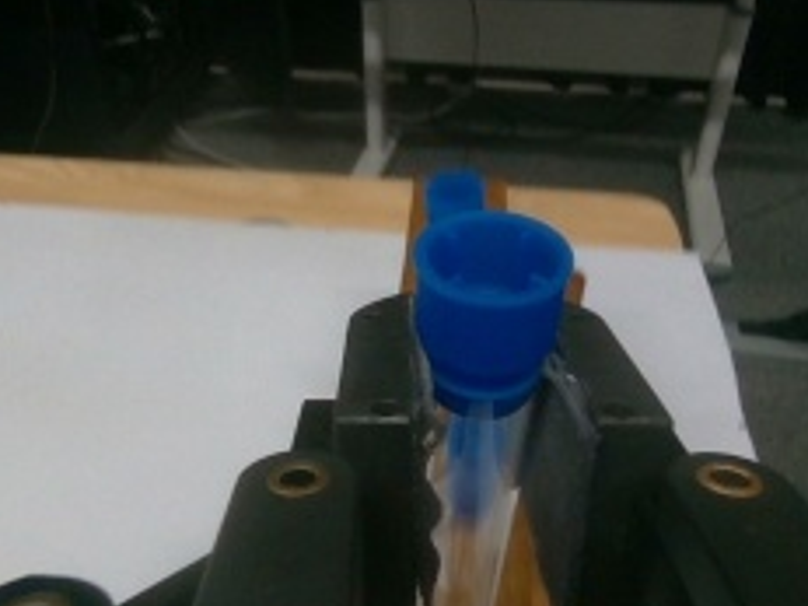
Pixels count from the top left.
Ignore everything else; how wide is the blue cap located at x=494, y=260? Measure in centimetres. Just about 1.5 cm.
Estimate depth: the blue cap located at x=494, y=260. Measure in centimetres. Depth: 8.6 cm.
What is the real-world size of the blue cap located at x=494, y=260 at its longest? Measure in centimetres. That's around 2.1 cm.
